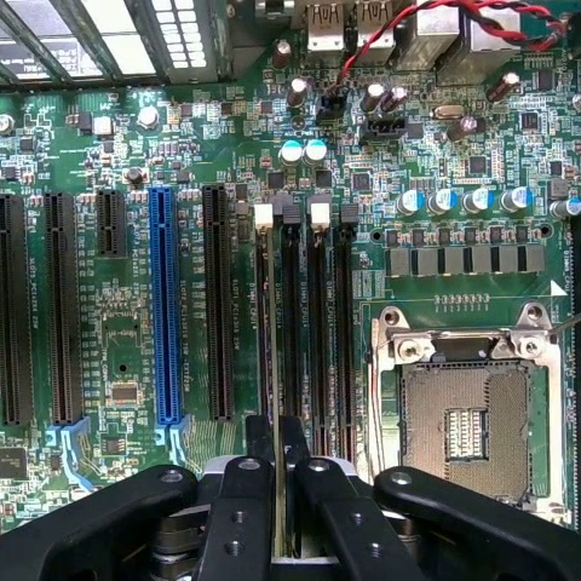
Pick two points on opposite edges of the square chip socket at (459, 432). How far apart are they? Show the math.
True span ≈ 4.6 cm
Endpoints: (406, 432), (522, 432)
Apparent span = 522 − 406 = 116 px
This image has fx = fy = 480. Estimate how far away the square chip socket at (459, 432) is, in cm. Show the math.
Depth = focal length × true span ÷ apparent span = 480 × 4.6 ÷ 116 = 19.0 cm
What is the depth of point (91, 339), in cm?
19.2
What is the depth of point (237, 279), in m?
0.189
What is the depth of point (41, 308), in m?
0.192
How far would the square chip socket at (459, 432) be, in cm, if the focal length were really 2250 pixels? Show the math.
Depth = focal length × true span ÷ apparent span = 2250 × 4.6 ÷ 116 = 89.2 cm
